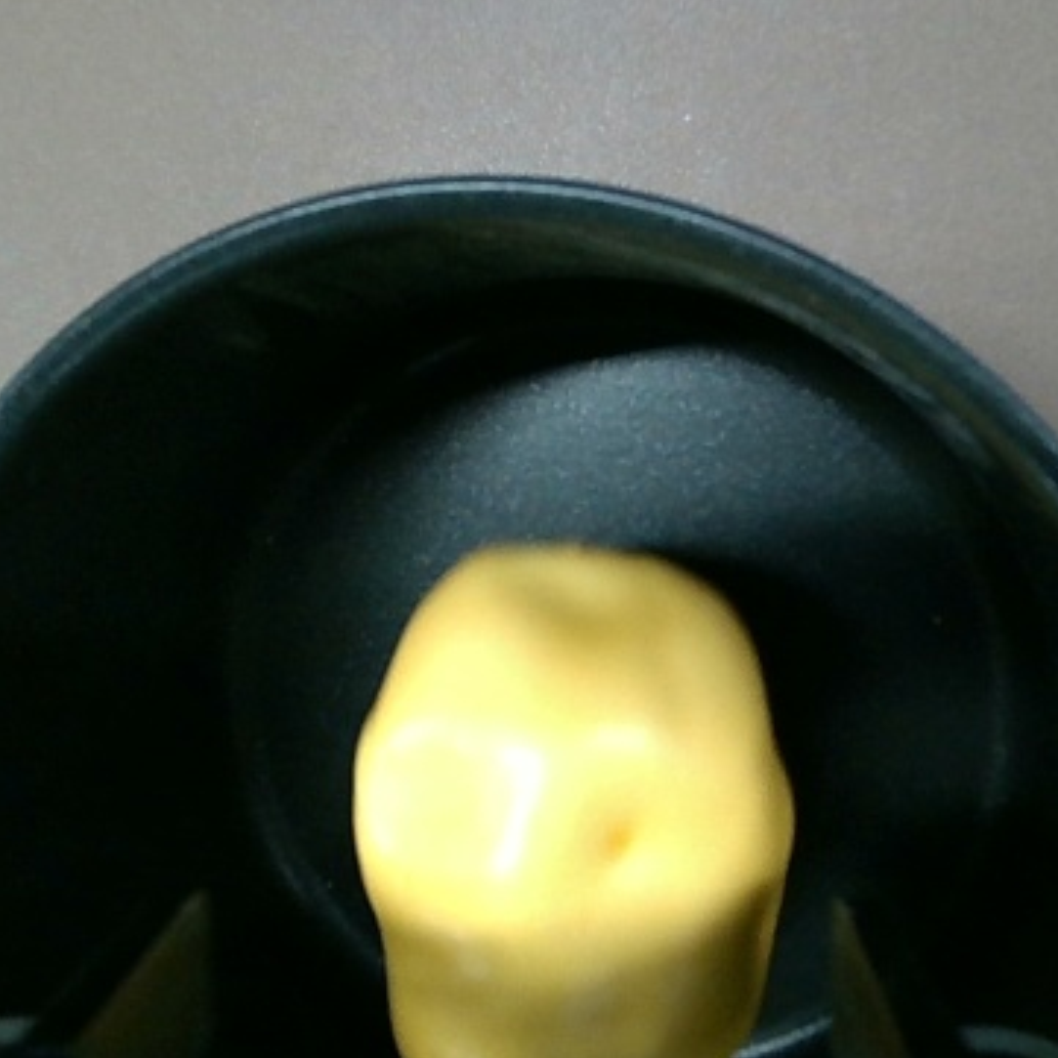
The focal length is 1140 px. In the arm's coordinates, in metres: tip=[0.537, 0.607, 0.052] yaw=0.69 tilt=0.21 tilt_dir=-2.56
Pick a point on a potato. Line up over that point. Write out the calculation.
Potato: at (572, 833)
Spot straight below the gripper: (530, 930)
Gap right in the picture ≈ 0.011 m
Gap up in the picture ≈ 0.023 m
Picture right, in the arm's axes = (cos(yaw), sin(yaw)) = (cos(0.69), sin(0.69)) = (0.771, 0.637)
Picture up, in the arm's axes = (-sin(yaw), cos(yaw)) = (-0.637, 0.771)
Move = gap right · picture right + gap up · picture up = 0.011 · (0.771, 0.637) + 0.023 · (-0.637, 0.771) = (-0.006, 0.025) m
New position = tip + move = (0.537, 0.607) + (-0.006, 0.025) = (0.531, 0.632) m
Length of the move = √((-0.006)² + 0.025²) = 0.026 m
Lined up before moving (within 0.02 m)? 0.026 ≥ 0.02, so no
